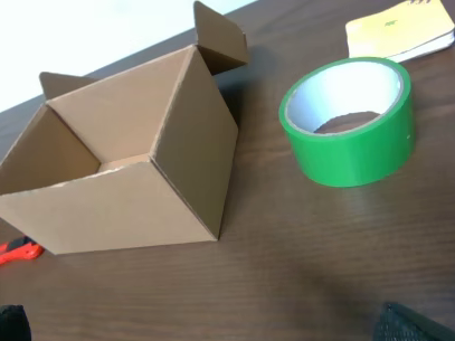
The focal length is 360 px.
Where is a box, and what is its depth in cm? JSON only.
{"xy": [110, 179], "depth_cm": 24.7}
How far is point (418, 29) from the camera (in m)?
0.31
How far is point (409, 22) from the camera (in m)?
0.32
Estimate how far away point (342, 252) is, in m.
0.24
